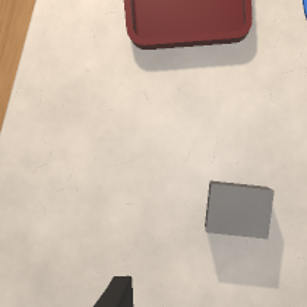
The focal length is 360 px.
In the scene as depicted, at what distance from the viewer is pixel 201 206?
33.9 centimetres

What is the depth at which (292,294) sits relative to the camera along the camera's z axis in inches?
12.96

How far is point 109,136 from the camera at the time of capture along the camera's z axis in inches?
13.75

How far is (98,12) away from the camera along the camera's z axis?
0.35m

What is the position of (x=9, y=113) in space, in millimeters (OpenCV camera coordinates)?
(-131, -35, 360)

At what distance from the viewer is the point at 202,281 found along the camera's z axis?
0.34m

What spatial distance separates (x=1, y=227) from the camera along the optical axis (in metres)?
0.36

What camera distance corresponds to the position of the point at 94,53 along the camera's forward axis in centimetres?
35.0

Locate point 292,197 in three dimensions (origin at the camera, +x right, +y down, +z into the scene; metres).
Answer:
(0.132, 0.043, 0.329)

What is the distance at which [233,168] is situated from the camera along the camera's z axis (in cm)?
33.6

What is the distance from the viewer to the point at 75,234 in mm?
353
